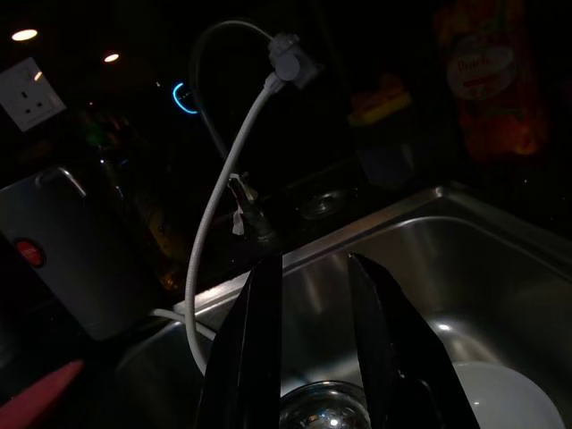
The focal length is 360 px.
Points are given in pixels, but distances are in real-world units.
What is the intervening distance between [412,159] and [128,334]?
1.541ft

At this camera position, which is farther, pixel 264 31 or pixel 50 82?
pixel 50 82

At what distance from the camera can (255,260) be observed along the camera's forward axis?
0.51 m

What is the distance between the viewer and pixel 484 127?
0.42 m

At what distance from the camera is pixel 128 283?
0.48m

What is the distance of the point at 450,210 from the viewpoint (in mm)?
431

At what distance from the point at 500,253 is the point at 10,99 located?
67.3 centimetres

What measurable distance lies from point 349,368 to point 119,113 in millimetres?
496

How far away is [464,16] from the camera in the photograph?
382mm

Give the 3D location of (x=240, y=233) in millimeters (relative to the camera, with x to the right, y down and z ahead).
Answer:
(-64, 35, 529)

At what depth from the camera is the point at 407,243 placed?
45.4 centimetres

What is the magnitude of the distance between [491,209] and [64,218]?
48.9 centimetres

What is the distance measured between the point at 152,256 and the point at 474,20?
1.622 ft

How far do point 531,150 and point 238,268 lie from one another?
0.40 meters

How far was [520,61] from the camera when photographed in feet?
1.22

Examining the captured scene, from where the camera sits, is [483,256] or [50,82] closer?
[483,256]

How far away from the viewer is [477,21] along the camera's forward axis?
37.6 centimetres

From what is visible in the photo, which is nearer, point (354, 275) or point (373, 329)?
point (373, 329)

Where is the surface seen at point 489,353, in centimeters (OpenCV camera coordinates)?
(23.6, 16.4, 40.4)

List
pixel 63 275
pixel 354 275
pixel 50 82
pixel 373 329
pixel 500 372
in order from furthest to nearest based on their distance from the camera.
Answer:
pixel 50 82 → pixel 63 275 → pixel 500 372 → pixel 354 275 → pixel 373 329

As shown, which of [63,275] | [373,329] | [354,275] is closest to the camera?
[373,329]

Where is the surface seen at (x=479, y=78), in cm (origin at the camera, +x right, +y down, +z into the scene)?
(22.1, -14.9, 39.8)

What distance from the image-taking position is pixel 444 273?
436 millimetres
